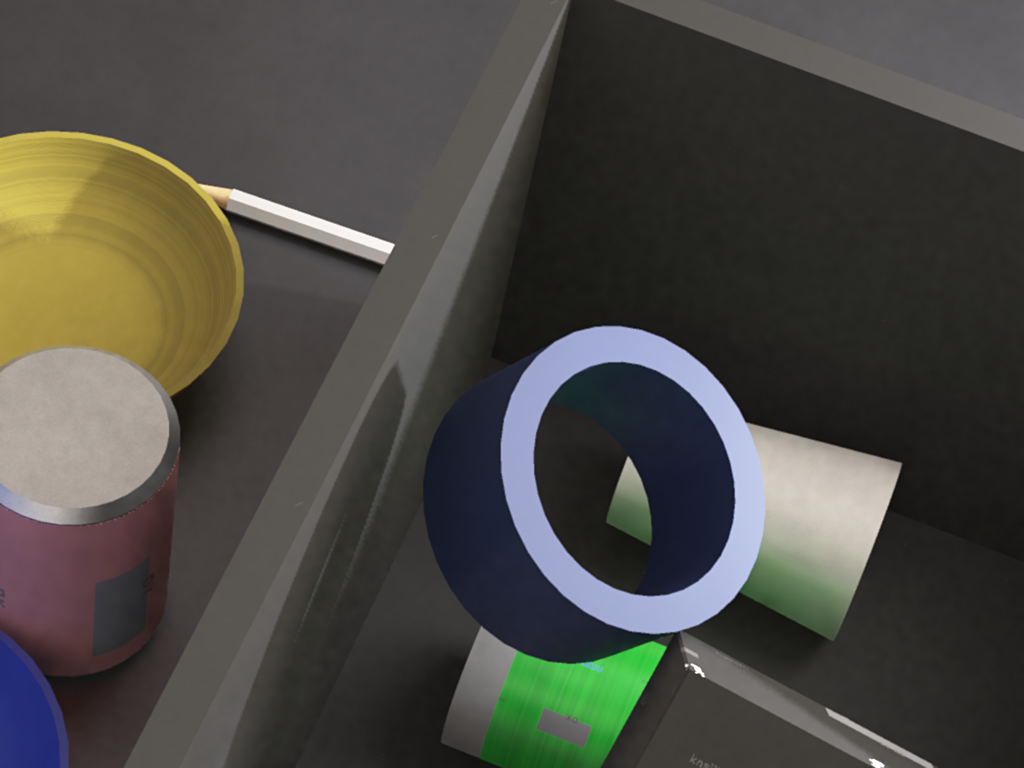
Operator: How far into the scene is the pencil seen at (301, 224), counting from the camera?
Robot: The camera is 1.227 m from the pencil seen at (301, 224).
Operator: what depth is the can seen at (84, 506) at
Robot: Maybe 1.017 m.
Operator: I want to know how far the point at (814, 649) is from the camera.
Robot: Around 1.151 m.
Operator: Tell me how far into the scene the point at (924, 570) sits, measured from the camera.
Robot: 1.179 m from the camera.
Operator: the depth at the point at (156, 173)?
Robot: I'd estimate 1.204 m.
